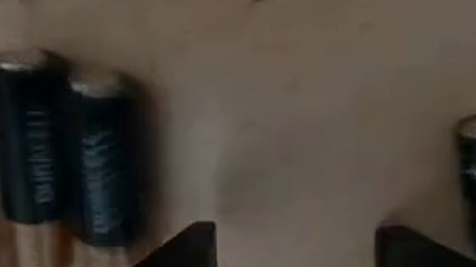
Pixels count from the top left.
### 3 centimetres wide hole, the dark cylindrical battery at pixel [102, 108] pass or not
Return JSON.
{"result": true}

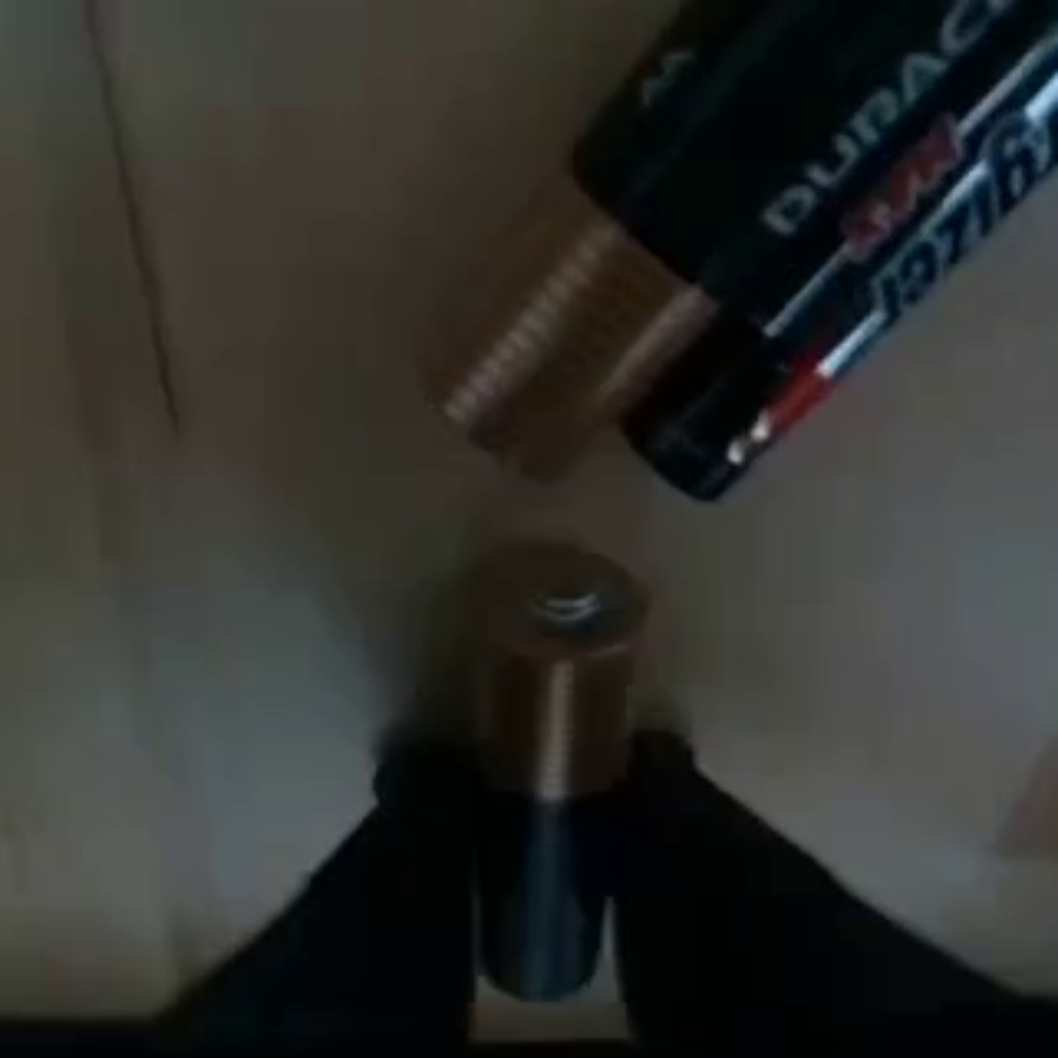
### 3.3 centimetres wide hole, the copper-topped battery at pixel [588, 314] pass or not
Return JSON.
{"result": true}

